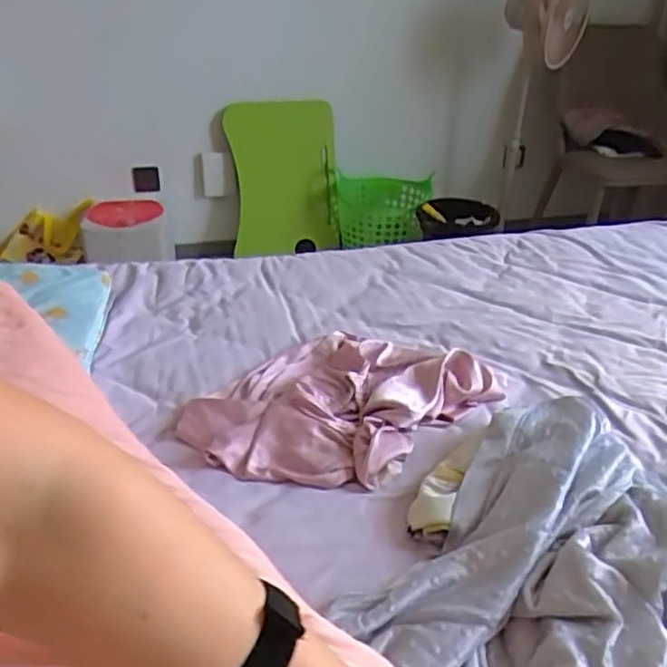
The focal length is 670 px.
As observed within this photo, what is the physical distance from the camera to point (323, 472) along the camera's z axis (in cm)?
78.3

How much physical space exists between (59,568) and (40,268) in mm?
832

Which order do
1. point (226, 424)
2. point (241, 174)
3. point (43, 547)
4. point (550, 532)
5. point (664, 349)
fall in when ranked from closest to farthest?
1. point (43, 547)
2. point (550, 532)
3. point (226, 424)
4. point (664, 349)
5. point (241, 174)

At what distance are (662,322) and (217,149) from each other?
1.379 meters

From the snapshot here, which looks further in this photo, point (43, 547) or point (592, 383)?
point (592, 383)

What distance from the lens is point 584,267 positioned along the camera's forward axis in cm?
132.0

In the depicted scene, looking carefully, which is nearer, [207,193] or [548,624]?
[548,624]

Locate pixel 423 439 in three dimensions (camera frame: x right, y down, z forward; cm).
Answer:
(11.6, 13.7, 86.5)

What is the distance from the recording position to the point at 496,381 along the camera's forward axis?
3.079ft

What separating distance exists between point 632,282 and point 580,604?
2.785 ft

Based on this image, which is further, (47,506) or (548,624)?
(548,624)

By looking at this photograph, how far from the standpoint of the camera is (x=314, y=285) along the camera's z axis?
1.198 metres

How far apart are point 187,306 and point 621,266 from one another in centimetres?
84.8

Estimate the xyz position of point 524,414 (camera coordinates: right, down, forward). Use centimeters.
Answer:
(23.1, 9.8, 81.4)

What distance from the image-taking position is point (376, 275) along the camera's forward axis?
4.097 feet

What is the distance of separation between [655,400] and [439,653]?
574mm

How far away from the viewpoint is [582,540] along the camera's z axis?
0.636m

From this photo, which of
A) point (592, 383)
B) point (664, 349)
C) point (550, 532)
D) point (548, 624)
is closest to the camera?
point (548, 624)

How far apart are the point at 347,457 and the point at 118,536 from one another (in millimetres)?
538

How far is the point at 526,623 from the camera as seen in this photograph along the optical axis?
1.980ft

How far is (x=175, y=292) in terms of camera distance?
113.3 centimetres

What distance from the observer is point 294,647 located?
31.3cm

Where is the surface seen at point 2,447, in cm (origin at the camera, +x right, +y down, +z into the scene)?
(-12.5, 4.3, 25.5)
